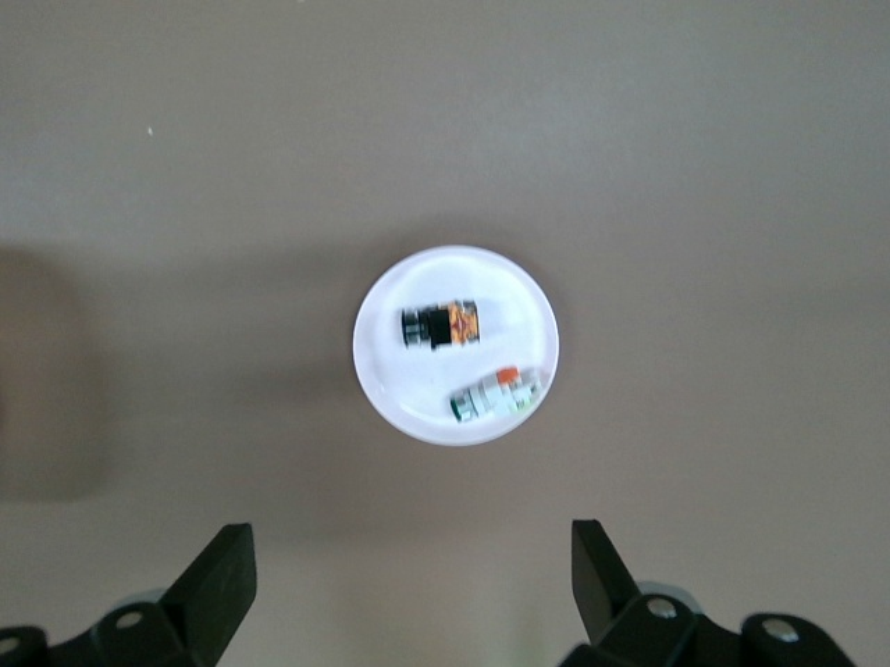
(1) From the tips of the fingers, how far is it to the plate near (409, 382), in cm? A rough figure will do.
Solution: roughly 34cm
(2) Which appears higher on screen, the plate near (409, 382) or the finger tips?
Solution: the plate near (409, 382)
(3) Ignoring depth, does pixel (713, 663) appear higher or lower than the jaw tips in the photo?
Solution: lower
